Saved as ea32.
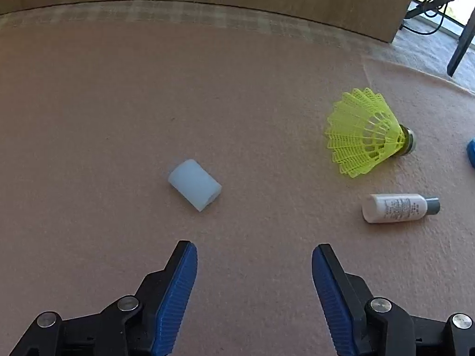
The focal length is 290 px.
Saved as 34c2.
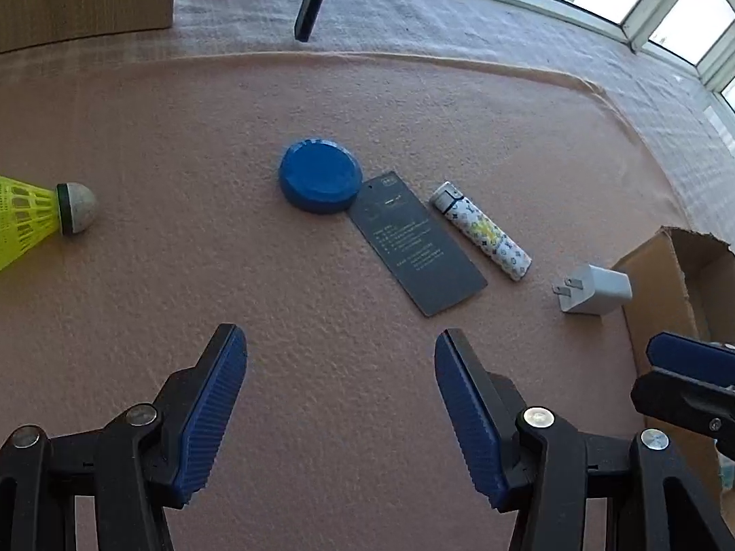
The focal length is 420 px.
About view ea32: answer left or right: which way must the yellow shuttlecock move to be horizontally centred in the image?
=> left
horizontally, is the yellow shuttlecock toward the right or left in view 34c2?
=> left
